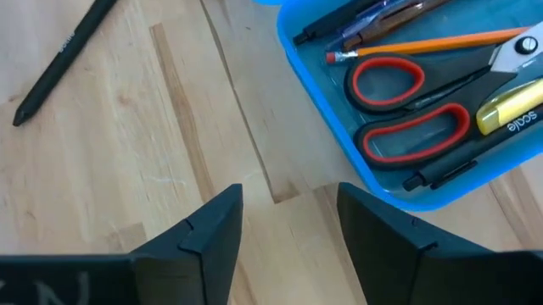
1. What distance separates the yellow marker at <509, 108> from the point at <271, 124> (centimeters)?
13.3 centimetres
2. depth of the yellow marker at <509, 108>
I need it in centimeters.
14.8 centimetres
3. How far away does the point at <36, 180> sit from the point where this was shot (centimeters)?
19.4 centimetres
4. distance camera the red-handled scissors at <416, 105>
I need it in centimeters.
16.5 centimetres
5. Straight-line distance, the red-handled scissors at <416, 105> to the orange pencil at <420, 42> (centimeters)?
4.0 centimetres
